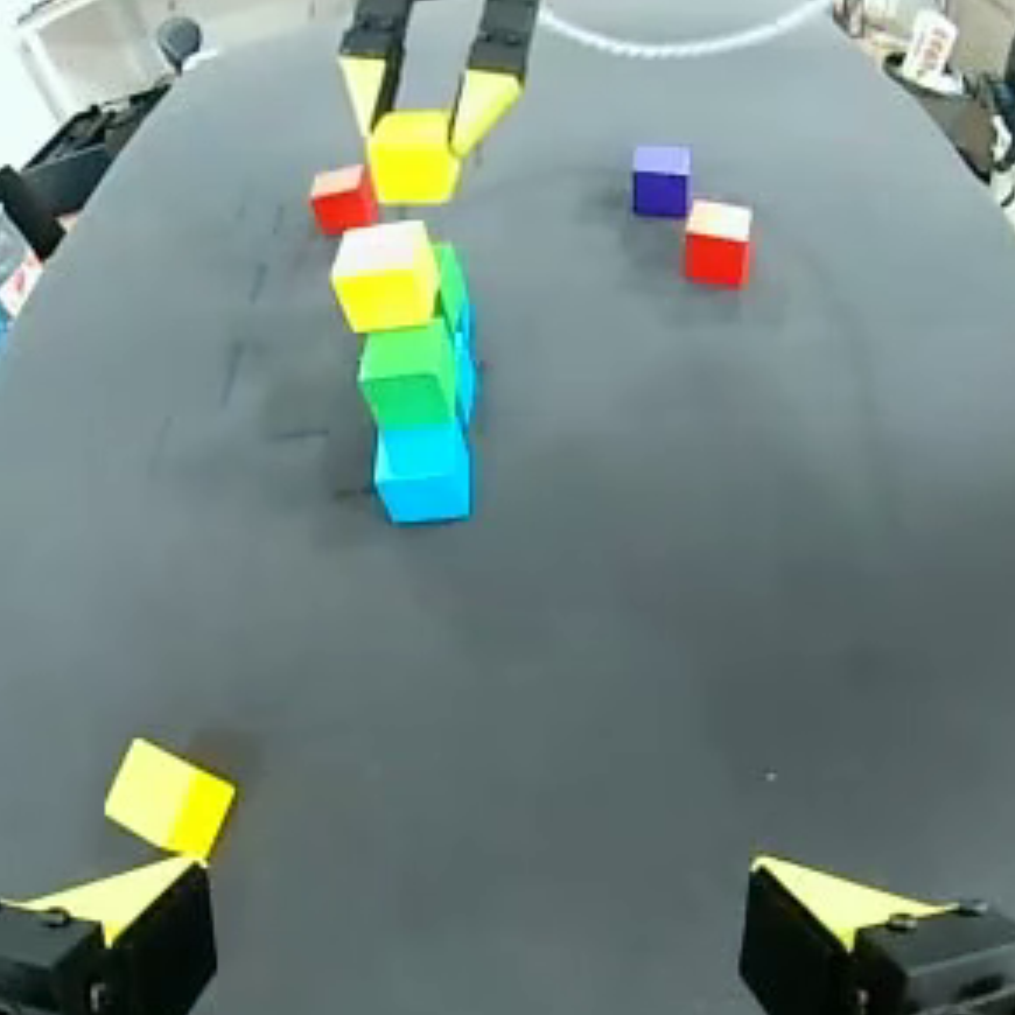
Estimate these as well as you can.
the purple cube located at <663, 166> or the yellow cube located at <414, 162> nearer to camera The yellow cube sits closer.
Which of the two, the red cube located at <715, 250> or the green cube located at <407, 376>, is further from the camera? It's the red cube.
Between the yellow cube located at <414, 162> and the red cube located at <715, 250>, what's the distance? Somewhere around 15.0 cm.
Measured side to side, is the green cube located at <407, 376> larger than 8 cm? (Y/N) N
